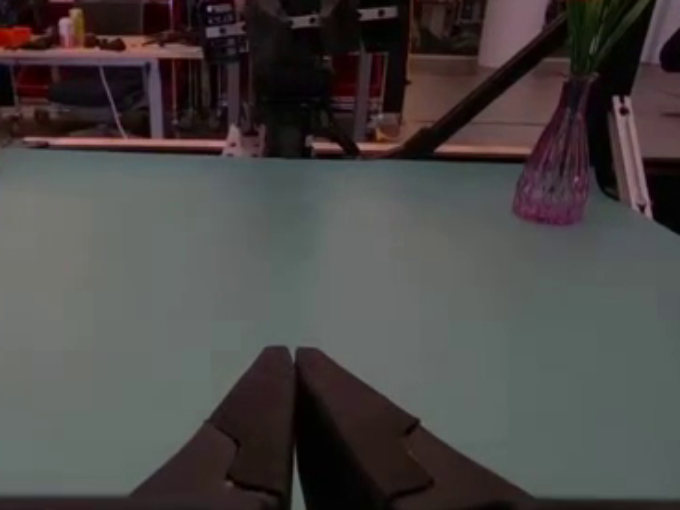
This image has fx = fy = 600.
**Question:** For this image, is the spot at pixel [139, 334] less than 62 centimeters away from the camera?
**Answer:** yes

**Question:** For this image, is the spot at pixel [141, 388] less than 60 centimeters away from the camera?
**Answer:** yes

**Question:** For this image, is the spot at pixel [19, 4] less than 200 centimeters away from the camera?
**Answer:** no

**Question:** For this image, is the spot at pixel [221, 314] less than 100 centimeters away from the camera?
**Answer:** yes

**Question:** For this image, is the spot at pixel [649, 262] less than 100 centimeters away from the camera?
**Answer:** yes

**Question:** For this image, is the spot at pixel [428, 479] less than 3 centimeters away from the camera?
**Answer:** no

